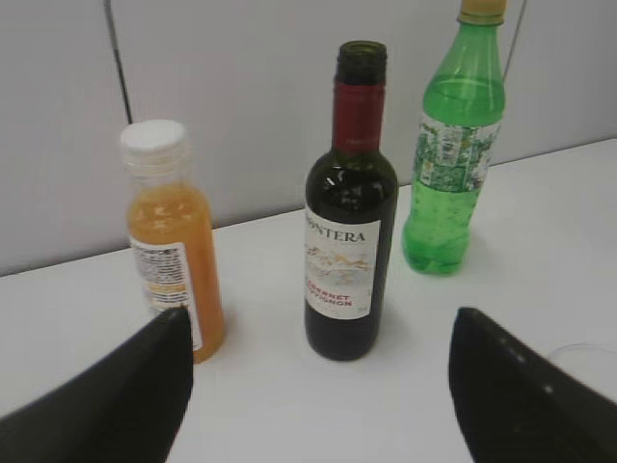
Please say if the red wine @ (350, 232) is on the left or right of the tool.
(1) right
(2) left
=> (1)
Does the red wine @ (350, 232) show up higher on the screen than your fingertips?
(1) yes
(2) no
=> (1)
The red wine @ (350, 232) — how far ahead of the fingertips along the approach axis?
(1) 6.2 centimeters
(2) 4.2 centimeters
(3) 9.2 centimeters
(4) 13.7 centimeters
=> (4)
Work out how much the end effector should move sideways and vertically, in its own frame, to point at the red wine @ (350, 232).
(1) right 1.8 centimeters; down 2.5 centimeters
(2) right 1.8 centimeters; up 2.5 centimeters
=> (1)
